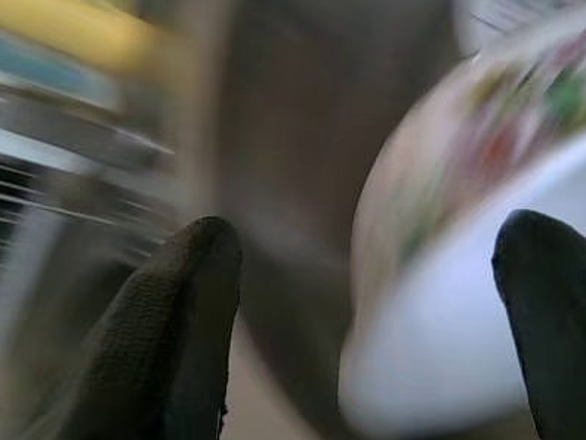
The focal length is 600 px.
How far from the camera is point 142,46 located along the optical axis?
402 mm

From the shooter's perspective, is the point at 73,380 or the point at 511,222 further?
the point at 511,222

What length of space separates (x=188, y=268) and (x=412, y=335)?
0.165 ft

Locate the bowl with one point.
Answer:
(583,203)

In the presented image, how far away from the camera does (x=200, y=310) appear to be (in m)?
0.076

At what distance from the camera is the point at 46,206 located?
410 mm

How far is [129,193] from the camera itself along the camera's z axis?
353 millimetres

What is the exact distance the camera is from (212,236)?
93mm

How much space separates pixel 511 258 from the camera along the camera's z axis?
9.5cm

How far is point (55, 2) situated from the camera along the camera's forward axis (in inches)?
14.97

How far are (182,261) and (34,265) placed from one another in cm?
37.6

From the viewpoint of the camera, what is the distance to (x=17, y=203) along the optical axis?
1.340ft

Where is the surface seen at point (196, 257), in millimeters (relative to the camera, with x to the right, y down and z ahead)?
(-13, 5, 83)

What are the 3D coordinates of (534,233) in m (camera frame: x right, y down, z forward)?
(0.036, 0.002, 0.089)

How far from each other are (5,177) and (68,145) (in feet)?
0.207

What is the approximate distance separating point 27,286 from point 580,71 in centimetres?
40.6

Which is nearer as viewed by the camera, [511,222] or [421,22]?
[511,222]

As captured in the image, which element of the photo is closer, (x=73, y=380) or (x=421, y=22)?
(x=73, y=380)
